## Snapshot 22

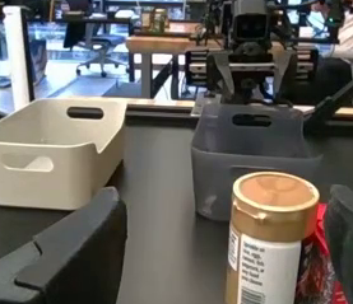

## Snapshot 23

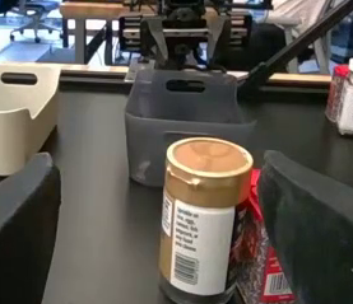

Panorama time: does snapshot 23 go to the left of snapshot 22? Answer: No
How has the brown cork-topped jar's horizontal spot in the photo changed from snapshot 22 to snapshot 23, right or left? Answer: Left
